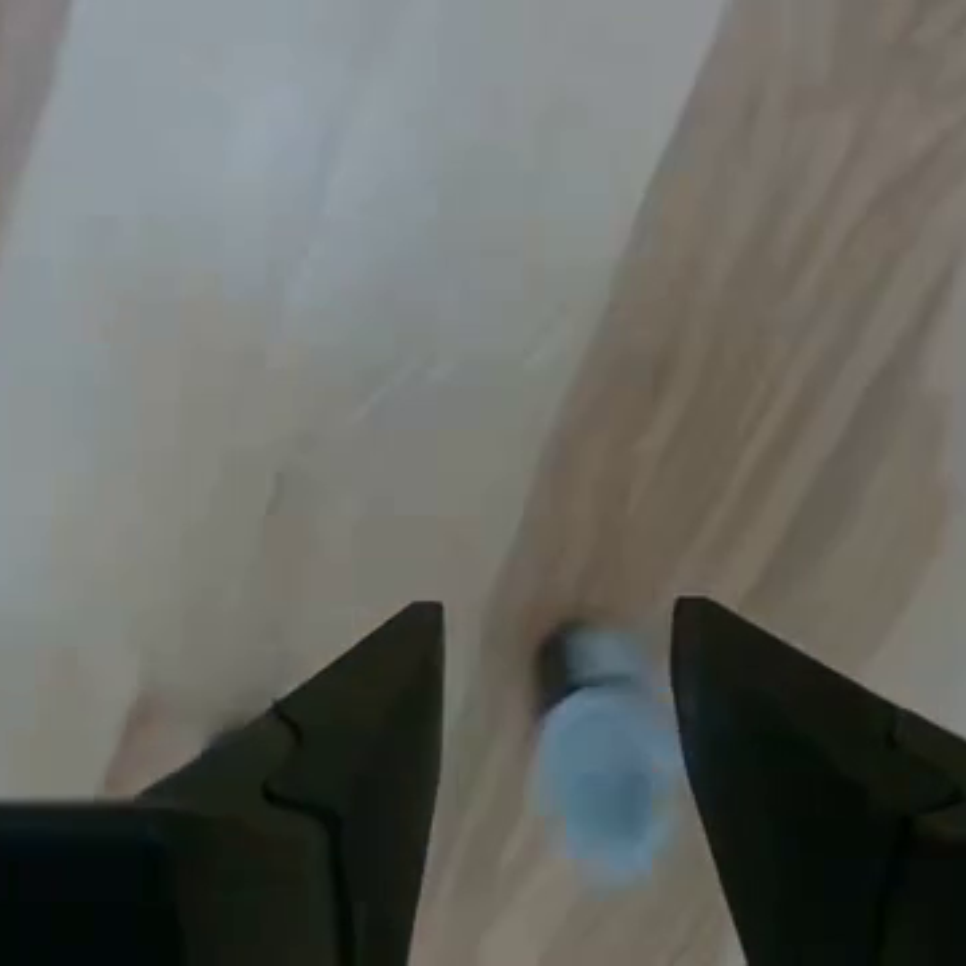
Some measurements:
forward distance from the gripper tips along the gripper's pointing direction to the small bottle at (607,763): 2.1 centimetres.
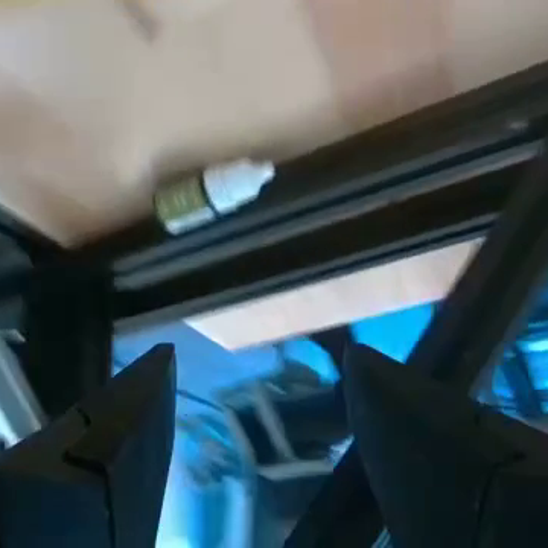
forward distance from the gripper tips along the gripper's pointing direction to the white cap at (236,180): 9.7 centimetres.
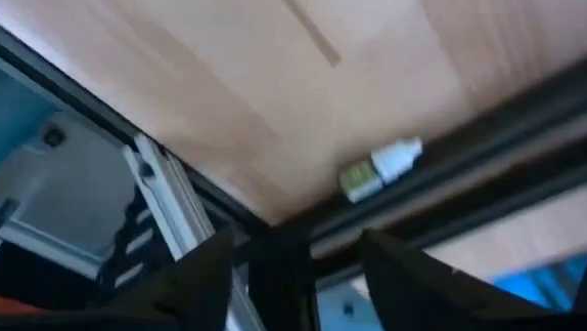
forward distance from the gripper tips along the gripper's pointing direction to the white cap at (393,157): 8.1 centimetres.
